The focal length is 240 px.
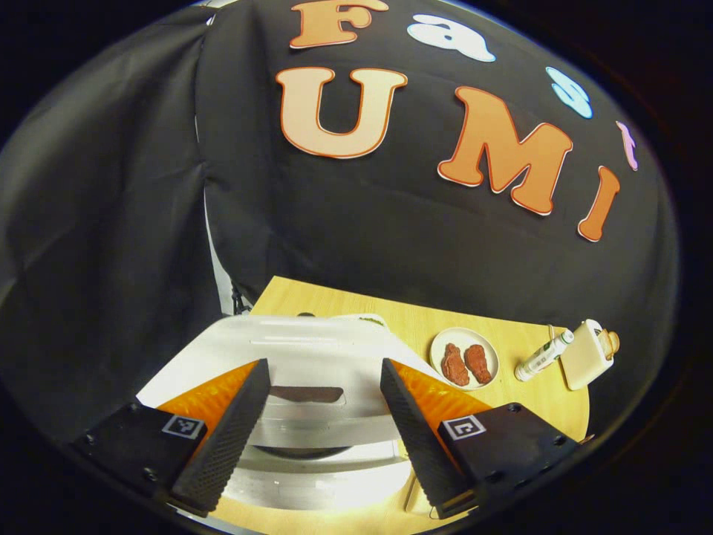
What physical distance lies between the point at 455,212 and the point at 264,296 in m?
0.587

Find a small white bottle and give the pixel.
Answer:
(544, 355)

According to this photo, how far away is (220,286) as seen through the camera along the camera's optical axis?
0.983m

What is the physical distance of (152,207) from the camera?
458 mm

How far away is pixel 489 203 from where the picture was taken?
0.531 meters

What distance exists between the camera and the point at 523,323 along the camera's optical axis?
674 millimetres

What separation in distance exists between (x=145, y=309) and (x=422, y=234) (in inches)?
33.74

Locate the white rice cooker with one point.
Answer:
(310, 349)

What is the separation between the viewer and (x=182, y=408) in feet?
0.225

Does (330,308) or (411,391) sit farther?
(330,308)

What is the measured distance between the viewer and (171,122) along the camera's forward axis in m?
0.398

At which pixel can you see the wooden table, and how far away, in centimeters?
[414, 319], 64.4 centimeters

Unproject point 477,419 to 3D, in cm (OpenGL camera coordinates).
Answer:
(5.3, -6.9, -6.8)

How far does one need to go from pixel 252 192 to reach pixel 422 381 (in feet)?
2.566

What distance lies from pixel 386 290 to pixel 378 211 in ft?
0.993

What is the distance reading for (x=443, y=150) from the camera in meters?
0.482

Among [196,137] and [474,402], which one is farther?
[196,137]

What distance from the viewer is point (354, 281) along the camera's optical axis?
79.4 cm

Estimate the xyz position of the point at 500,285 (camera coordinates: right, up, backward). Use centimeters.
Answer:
(47.0, -6.4, -67.0)

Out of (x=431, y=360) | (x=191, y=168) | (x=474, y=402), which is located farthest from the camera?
(x=191, y=168)
